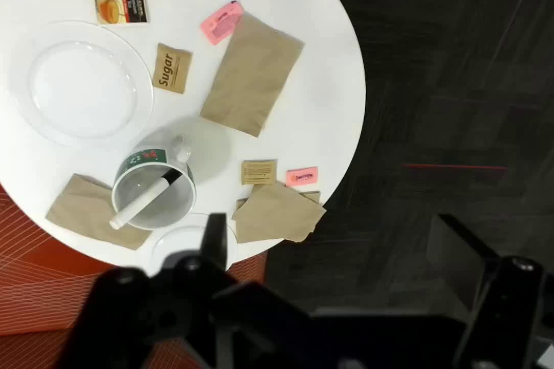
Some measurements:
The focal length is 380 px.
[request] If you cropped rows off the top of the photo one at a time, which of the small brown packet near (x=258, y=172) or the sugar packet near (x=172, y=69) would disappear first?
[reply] the sugar packet
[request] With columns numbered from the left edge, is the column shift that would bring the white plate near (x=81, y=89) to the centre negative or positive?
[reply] positive
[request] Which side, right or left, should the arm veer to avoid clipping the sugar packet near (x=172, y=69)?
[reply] right
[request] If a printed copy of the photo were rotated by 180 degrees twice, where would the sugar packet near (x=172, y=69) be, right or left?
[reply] left
